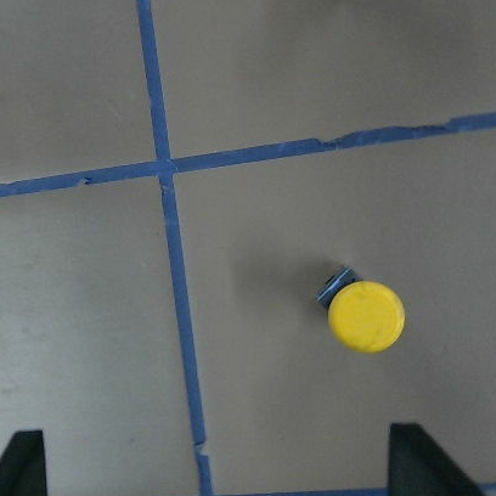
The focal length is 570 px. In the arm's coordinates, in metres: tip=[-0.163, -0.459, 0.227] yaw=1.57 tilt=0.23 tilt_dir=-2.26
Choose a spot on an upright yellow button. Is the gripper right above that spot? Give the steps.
Upright yellow button: pixel (364, 314)
Spot straight below the gripper: (252, 330)
Error right in the image ≈ 0.064 m
Error up in the image ≈ 0.018 m
Image right, in the arm's axes = (cos(yaw), sin(yaw)) = (cos(1.57), sin(1.57)) = (0.001, 1.000)
Image up, in the arm's axes = (-sin(yaw), cos(yaw)) = (-1.000, 0.001)
Move = error right · image right + error up · image up = 0.064 · (0.001, 1.000) + 0.018 · (-1.000, 0.001) = (-0.018, 0.064) m
Goal = tip + move = (-0.163, -0.459) + (-0.018, 0.064) = (-0.181, -0.395) m
Length of the move = √((-0.018)² + 0.064²) = 0.066 m
Lined up (within 0.02 m)? 0.066 ≥ 0.02, so no
